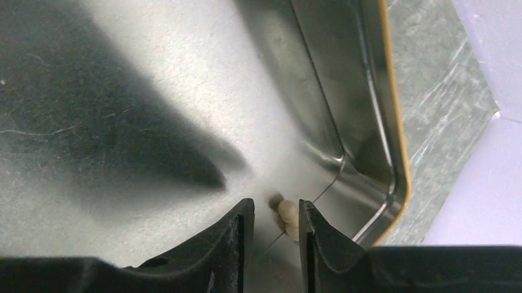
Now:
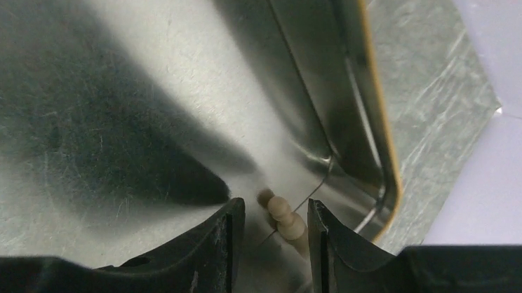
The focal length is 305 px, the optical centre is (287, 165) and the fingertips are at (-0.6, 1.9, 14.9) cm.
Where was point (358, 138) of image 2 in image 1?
[372, 140]
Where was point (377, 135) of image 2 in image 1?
[390, 137]
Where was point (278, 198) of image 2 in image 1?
[287, 201]
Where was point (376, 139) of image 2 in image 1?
[389, 141]
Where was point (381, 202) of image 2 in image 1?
[391, 198]
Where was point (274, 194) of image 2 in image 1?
[283, 198]
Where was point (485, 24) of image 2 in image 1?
[486, 33]
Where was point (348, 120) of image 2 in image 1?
[363, 123]
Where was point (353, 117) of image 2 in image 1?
[369, 120]
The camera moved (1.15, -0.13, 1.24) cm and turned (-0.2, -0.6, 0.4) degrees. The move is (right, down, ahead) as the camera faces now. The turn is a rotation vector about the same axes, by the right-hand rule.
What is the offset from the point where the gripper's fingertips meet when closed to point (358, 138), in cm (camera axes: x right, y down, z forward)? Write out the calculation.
Match in image 1: (372, 140)
Lens distortion: small
Corrected for the turn = (372, 140) rotated by (0.2, 0.6, -0.4) degrees = (375, 138)
Parallax in x = 375 - 358 = 17 px
Pixels from centre = 375 - 287 = 88 px
Depth = (focal length * move right - pixels from centre * move ahead) / parallax = (305 * 1.15 - 88 * 1.24) / 17 = (350.75 - 109.12) / 17 = 241.63 / 17 = 14.2 cm
Right of the camera = (x - centre x) * depth / focal length = (358 - 287) * 14.2 / 305 = 3.3 cm
Down from the camera = (y - centre y) * depth / focal length = (138 - 165) * 14.2 / 305 = -1.3 cm
Offset = (right, down, depth) - fingertips = (3.3, -1.3, 14.2) - (-0.6, 1.9, 14.9) = (3.9, -3.2, -0.7) cm
Would closing now pinch that exact spot? no
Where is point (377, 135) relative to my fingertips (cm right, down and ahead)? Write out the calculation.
Match in image 1: (390, 137)
Lens distortion: small
Corrected for the turn = (390, 137) rotated by (0.2, 0.6, -0.4) degrees = (393, 135)
Parallax in x = 393 - 377 = 16 px
Pixels from centre = 393 - 287 = 106 px
Depth = (focal length * move right - pixels from centre * move ahead) / parallax = (305 * 1.15 - 106 * 1.24) / 16 = (350.75 - 131.44) / 16 = 219.31 / 16 = 13.7 cm
Right of the camera = (x - centre x) * depth / focal length = (377 - 287) * 13.7 / 305 = 4.0 cm
Down from the camera = (y - centre y) * depth / focal length = (135 - 165) * 13.7 / 305 = -1.3 cm
Offset = (right, down, depth) - fingertips = (4.0, -1.3, 13.7) - (-0.6, 1.9, 14.9) = (4.6, -3.2, -1.2) cm
Would closing now pinch that exact spot? no
